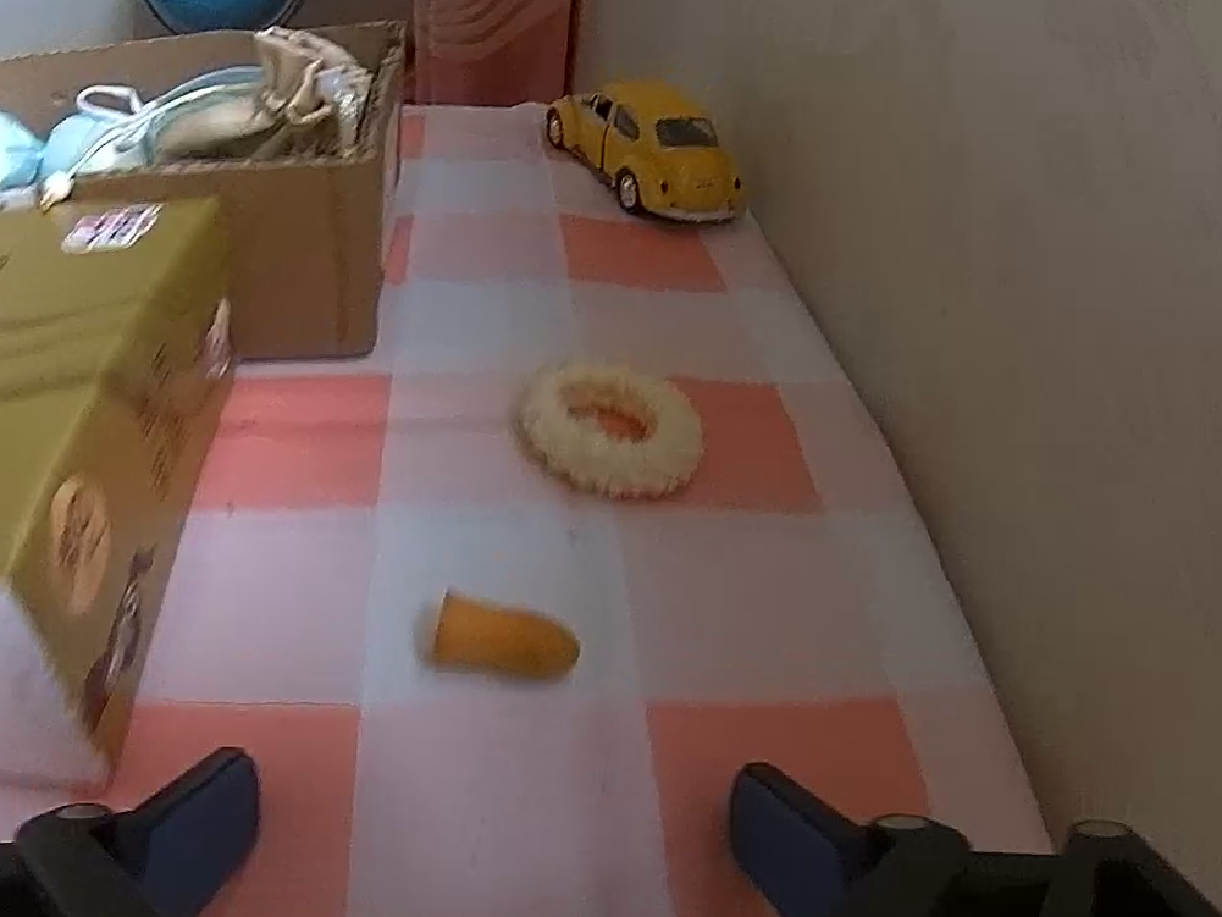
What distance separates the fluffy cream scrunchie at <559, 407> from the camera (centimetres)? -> 22.1 centimetres
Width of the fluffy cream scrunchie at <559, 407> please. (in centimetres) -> 4.7 centimetres
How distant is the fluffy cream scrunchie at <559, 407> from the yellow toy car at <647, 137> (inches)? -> 6.6 inches
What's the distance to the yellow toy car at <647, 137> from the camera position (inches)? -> 12.7 inches
